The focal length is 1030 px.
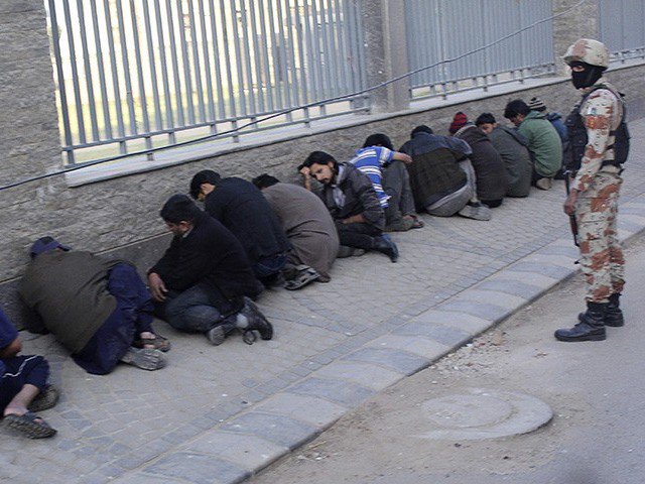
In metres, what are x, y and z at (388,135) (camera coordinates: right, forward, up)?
(0.70, 10.93, 1.13)

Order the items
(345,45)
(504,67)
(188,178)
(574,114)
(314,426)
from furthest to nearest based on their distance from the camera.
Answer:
(504,67) > (345,45) > (188,178) > (574,114) > (314,426)

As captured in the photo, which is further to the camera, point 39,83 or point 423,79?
point 423,79

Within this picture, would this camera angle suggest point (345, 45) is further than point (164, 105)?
Yes

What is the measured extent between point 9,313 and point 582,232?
386 cm

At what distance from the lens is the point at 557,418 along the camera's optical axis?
5.58m

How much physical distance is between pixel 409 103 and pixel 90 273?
581 cm

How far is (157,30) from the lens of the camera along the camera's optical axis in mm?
8398

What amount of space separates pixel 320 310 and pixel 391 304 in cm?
60

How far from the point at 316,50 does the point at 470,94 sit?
10.7ft

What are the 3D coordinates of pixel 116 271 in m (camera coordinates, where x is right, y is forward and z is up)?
(-1.36, 6.78, -0.20)

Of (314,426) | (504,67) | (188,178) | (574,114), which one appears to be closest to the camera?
(314,426)

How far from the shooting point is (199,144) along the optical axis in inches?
352

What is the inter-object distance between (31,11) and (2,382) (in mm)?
2705

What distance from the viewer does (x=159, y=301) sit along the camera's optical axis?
7199 mm

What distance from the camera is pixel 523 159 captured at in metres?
11.5

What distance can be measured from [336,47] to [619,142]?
441 centimetres

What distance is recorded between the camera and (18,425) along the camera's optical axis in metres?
5.39

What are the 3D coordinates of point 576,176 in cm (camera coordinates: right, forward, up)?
(168, 679, 43)

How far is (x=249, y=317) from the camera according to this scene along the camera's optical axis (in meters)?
7.01

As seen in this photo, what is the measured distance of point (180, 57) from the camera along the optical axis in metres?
8.61

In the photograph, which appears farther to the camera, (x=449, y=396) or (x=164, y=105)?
(x=164, y=105)

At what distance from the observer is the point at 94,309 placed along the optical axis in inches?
252
